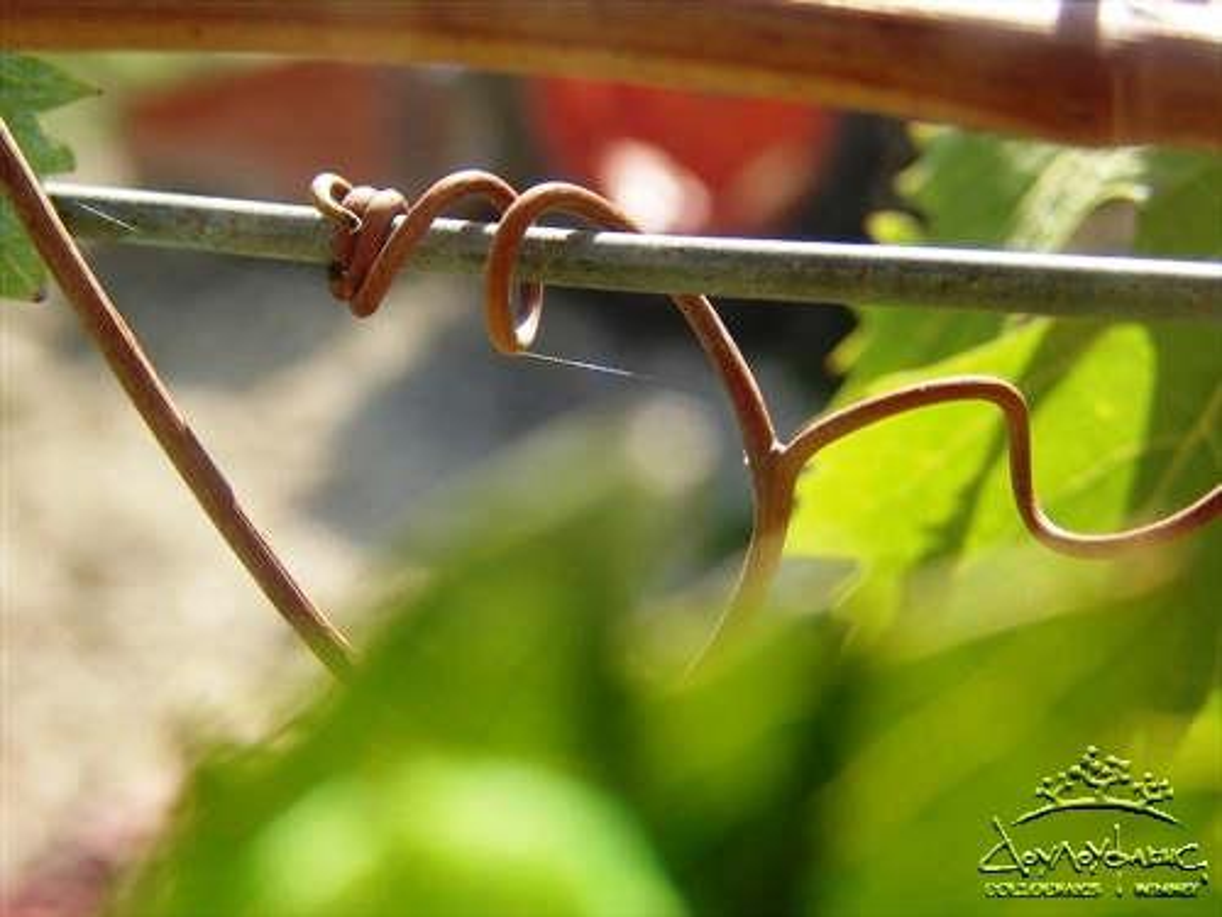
Prompt: So how far away from us is the blurred green leaf at [981, 218] in this picture (cm)?
Response: 45.9 cm

